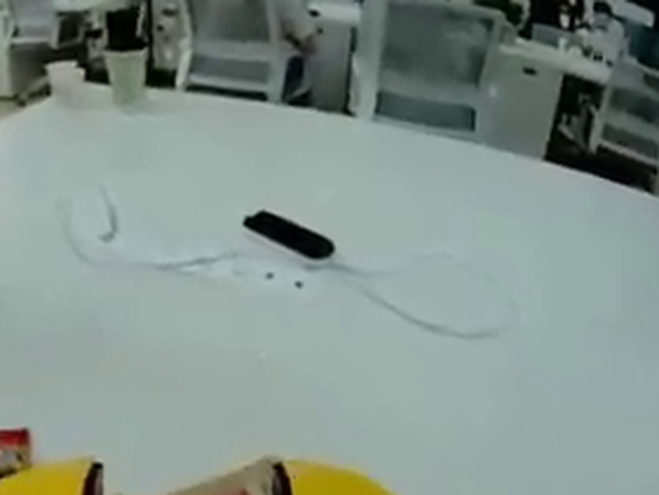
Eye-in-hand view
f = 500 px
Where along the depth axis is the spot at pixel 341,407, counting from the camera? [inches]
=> 16.2 inches
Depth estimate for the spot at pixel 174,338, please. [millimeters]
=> 434 millimeters
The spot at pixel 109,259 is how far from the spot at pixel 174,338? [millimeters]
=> 143 millimeters
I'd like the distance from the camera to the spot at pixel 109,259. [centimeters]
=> 50.6 centimeters
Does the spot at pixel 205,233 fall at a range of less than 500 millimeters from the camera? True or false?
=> False
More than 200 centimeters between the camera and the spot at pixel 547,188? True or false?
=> False
